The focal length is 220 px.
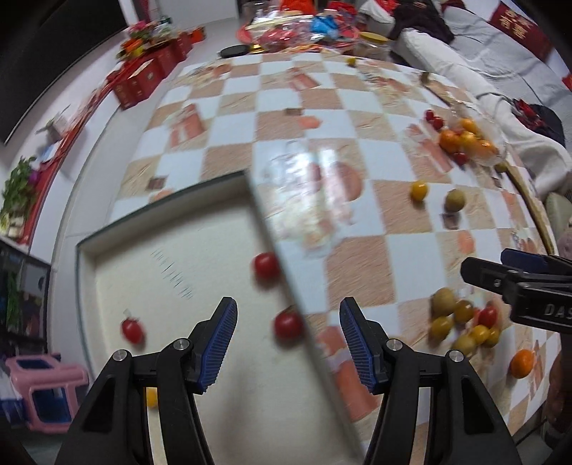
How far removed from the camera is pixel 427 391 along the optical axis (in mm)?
144

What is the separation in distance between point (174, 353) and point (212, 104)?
34.6cm

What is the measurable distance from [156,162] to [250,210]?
0.521 feet

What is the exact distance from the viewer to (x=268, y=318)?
0.17m

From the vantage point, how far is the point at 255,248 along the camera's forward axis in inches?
7.66

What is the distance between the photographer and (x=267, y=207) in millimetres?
213

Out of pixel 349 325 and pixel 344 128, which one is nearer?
pixel 349 325

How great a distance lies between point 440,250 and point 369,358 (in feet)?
0.60

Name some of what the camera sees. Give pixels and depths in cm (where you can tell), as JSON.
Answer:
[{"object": "lone orange", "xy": [523, 362]}, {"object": "white tray", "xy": [171, 229], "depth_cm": 19.8}, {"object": "clear glass container", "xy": [311, 200]}]

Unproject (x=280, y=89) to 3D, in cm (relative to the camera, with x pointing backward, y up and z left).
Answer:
(-29.3, 24.9, 1.3)

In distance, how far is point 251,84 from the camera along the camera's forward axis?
0.994 feet

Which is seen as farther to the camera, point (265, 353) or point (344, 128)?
point (344, 128)

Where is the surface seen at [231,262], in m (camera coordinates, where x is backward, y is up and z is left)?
(-0.189, -0.016, 0.049)

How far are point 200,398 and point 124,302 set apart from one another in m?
0.12

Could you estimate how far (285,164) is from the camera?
0.23m

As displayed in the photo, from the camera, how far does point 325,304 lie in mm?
179

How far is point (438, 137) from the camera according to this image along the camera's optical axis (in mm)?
255

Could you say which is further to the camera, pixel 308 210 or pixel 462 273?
pixel 308 210
